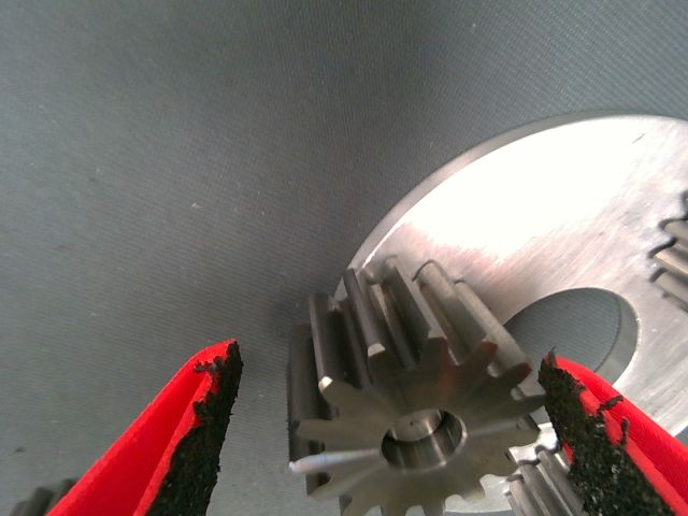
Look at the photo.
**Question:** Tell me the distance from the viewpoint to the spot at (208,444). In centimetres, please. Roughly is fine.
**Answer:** About 8 centimetres.

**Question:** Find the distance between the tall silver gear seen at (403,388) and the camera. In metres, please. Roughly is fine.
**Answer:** Depth: 0.07 metres.

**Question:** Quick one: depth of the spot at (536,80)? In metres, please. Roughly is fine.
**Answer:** That's 0.09 metres.

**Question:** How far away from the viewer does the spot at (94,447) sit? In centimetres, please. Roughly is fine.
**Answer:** Roughly 12 centimetres from the viewpoint.

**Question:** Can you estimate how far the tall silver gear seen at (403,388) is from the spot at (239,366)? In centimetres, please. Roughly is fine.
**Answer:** It's about 4 centimetres.

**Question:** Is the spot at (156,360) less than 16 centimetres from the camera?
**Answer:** Yes

